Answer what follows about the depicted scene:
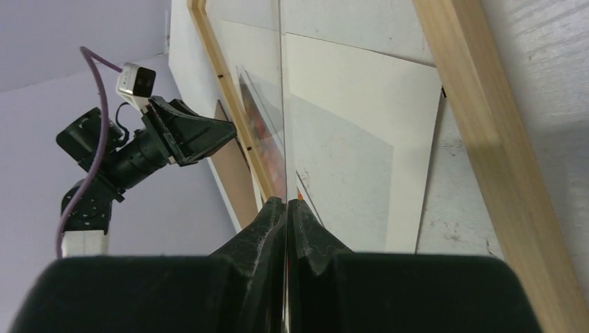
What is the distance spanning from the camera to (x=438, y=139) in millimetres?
150

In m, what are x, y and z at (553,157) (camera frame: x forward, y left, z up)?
(0.109, -0.096, 0.003)

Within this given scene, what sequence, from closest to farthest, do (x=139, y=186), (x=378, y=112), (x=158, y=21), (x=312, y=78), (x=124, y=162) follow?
(x=378, y=112), (x=312, y=78), (x=124, y=162), (x=158, y=21), (x=139, y=186)

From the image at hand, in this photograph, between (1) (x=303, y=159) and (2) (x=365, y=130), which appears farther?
(1) (x=303, y=159)

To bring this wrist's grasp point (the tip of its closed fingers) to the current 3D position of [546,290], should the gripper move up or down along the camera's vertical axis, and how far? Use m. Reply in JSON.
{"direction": "down", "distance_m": 0.031}

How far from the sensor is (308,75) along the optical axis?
0.23 metres

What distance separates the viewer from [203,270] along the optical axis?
35 millimetres

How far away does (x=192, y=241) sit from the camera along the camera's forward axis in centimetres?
85.6

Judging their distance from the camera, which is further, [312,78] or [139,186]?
[139,186]

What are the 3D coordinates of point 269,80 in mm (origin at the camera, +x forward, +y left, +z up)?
(297, 22, 85)

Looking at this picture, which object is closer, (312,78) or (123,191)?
(312,78)

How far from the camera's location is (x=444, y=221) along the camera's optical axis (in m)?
0.17

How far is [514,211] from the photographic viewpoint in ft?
0.39

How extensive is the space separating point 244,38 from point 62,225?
1.143 feet

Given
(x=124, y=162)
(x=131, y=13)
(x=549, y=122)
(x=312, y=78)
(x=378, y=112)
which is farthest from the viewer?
(x=131, y=13)

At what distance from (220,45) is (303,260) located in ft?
1.23

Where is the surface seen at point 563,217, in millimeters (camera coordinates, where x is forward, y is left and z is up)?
(113, -103, -19)

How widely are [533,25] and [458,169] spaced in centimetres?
6.8

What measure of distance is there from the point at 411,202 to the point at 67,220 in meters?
0.44

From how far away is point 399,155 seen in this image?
7.01 inches

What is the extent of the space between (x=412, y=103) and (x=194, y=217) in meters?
0.80

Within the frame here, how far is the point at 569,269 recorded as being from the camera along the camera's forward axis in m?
0.12

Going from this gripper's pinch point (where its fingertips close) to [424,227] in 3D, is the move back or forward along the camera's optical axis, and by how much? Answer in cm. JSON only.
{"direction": "forward", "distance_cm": 3.2}

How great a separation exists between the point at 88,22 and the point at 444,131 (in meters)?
0.70

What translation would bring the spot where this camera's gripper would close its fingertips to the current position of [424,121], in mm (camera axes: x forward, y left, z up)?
(4, -71, 41)

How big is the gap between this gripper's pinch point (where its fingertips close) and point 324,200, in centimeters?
14.6

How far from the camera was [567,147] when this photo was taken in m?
0.10
